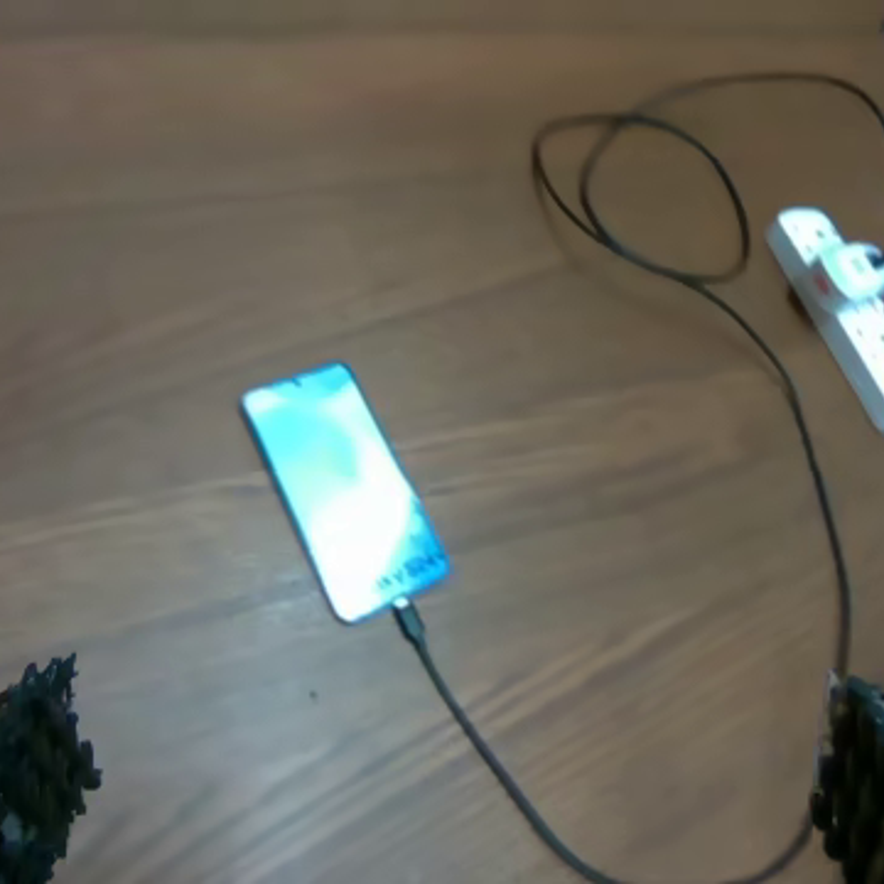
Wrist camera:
Width of the phone please. In cm, please. Roughly is fine.
7
The phone length? In cm, please. Roughly is fine.
15
